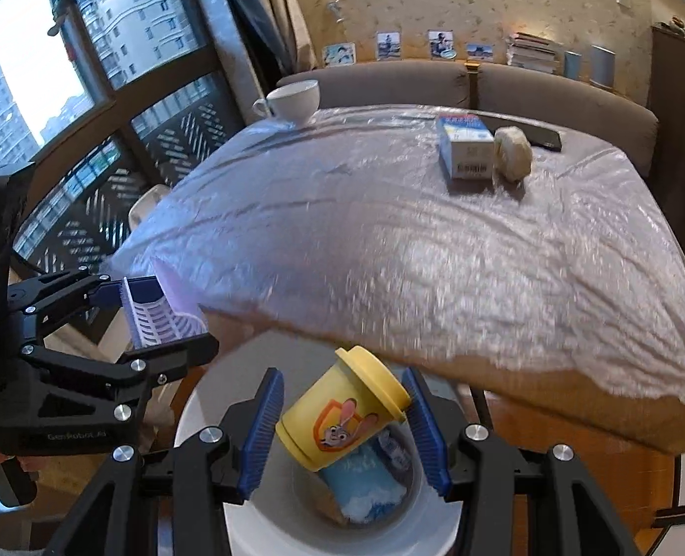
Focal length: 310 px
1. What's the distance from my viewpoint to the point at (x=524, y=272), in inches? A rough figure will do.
8
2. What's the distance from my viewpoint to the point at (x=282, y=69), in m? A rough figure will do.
1.29
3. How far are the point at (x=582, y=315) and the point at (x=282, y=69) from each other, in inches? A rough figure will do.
65
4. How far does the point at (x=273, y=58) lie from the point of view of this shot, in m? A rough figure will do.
1.23
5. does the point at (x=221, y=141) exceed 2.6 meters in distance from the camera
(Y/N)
N
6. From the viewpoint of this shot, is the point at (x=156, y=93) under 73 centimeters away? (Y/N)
N
